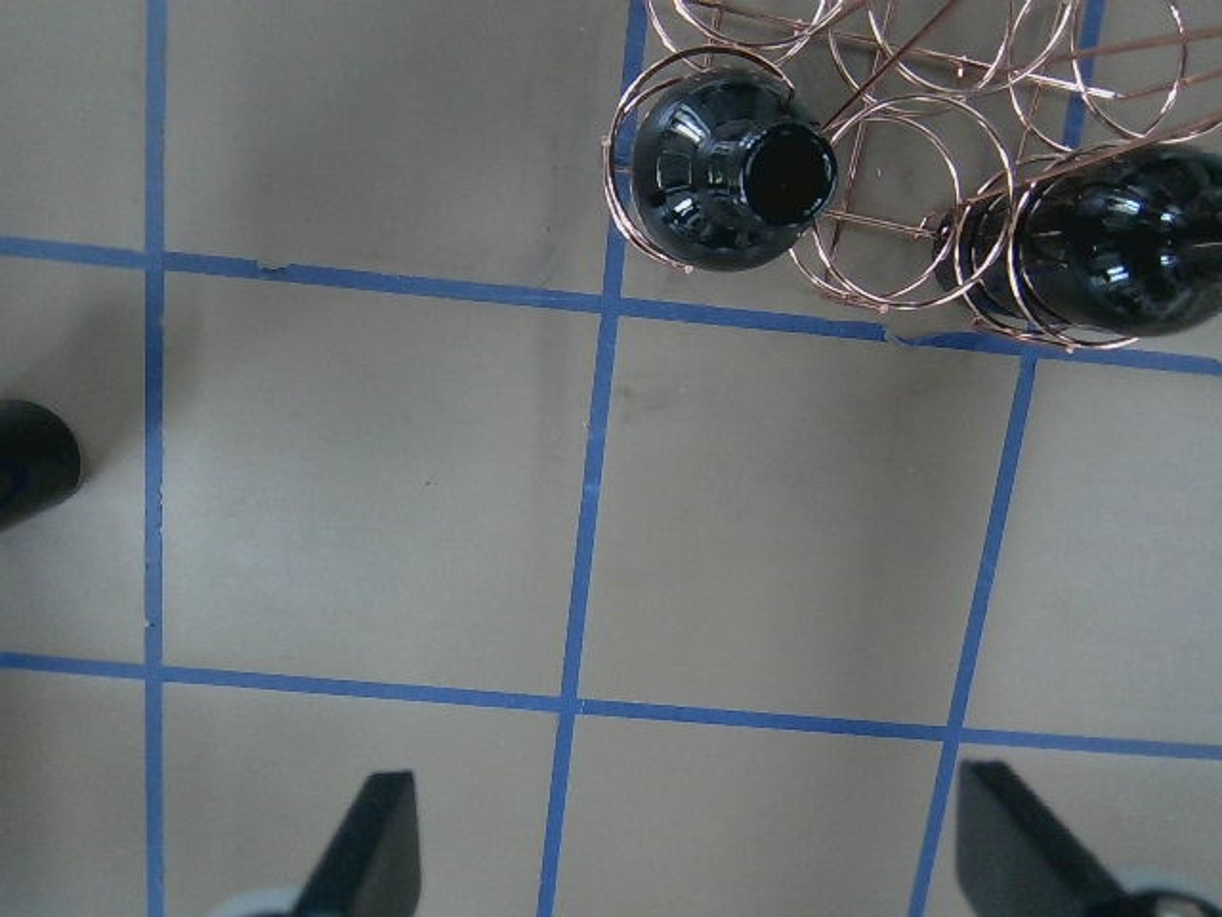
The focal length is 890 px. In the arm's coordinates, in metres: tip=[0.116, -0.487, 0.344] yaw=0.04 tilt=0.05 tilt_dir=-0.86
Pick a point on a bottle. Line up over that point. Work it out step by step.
Bottle: at (732, 163)
Going straight down, the gripper lands at: (616, 467)
Gap right in the picture: about 0.026 m
Gap up in the picture: about 0.123 m
Picture right, in the arm's axes = (cos(yaw), sin(yaw)) = (cos(0.04), sin(0.04)) = (0.999, 0.040)
Picture up, in the arm's axes = (-sin(yaw), cos(yaw)) = (-0.040, 0.999)
Move = gap right * picture right + gap up * picture up = 0.026 * (0.999, 0.040) + 0.123 * (-0.040, 0.999) = (0.021, 0.124) m
Goal = tip + move = (0.116, -0.487) + (0.021, 0.124) = (0.137, -0.363) m
Length of the move = sqrt(0.021^2 + 0.124^2) = 0.126 m
Lined up already (within 0.02 m)? 0.126 >= 0.02, so no
